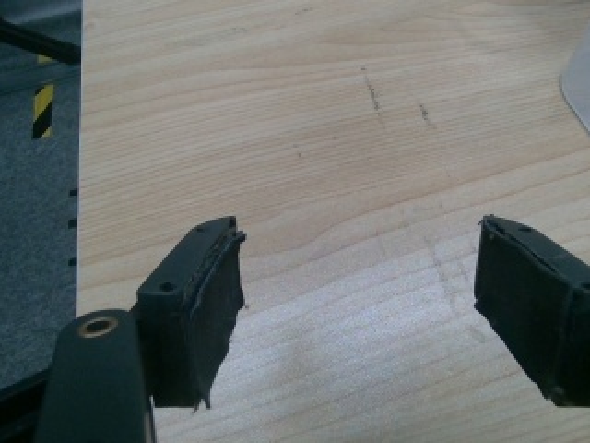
Q1. the depth at the spot at (111, 107)?
A) 21.8 cm B) 32.0 cm C) 14.9 cm
A1. A

Q2. checking depth order, the spot at (424, 355) or the spot at (519, 237) nearer the camera?
A) the spot at (424, 355) B) the spot at (519, 237)
A2. B

Q3. So how far away from us is the spot at (576, 370) in this picture?
A) 20.8 cm B) 6.9 cm C) 4.0 cm D) 12.0 cm
A3. B

Q4. How far away from the viewer does the spot at (367, 414) sit?
A) 4.4 cm B) 13.7 cm C) 7.8 cm
A4. B

Q5. Could you estimate how far the spot at (310, 266) is from the camera?
A) 16.4 cm B) 70.2 cm C) 34.0 cm D) 7.9 cm
A5. A

Q6. How much is the distance from the spot at (310, 266) to the spot at (576, 370)?
A) 2.7 cm B) 20.8 cm C) 10.5 cm D) 5.3 cm
A6. C

Q7. How far apart are the spot at (424, 355) and the spot at (519, 237) in real space, point to point?
A) 7.4 cm B) 14.1 cm
A7. A

Q8. Checking: how far is the spot at (235, 407) from my camera right now?
A) 48.7 cm B) 26.6 cm C) 14.5 cm
A8. C

